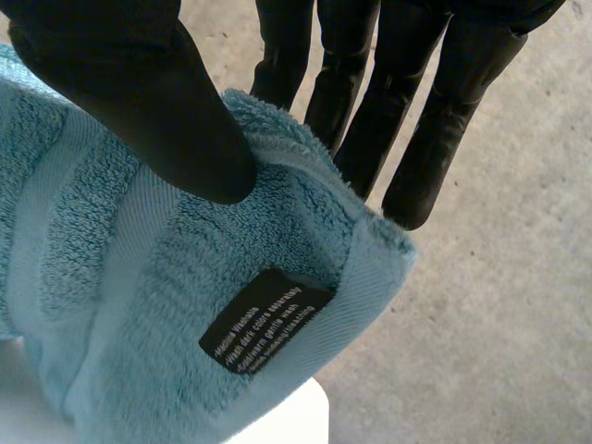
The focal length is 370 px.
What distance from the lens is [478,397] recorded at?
0.725 m

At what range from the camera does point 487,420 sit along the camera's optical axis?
734mm

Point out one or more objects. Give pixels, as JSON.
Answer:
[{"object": "black label", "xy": [265, 319]}]

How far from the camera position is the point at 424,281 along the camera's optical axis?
68.6 cm

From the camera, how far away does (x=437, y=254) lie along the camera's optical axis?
2.216 feet

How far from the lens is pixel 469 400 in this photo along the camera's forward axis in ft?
2.388

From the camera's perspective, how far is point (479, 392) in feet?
2.372

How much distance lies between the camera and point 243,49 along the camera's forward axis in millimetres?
661

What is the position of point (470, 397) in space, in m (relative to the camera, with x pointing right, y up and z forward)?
(0.357, -0.359, 0.726)

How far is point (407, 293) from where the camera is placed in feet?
2.267
